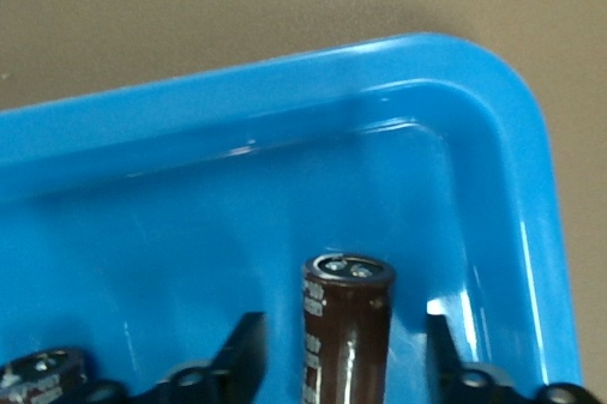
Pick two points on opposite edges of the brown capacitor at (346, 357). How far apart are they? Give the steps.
Physical size ≈ 2.5 cm
Edge pixels: (305, 355), (387, 359)
Size in the image = √((387 - 305)² + (359 - 355)²) = 82 px
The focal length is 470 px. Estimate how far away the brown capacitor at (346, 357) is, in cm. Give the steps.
Distance from the camera = focal length × physical size / size in the image = 470 × 2.5 / 82 = 14.3 cm
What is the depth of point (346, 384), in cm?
13.8
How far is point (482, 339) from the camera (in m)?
0.168
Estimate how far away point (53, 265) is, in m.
0.158
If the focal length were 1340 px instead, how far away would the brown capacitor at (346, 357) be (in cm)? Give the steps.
Distance from the camera = focal length × physical size / size in the image = 1340 × 2.5 / 82 = 40.9 cm
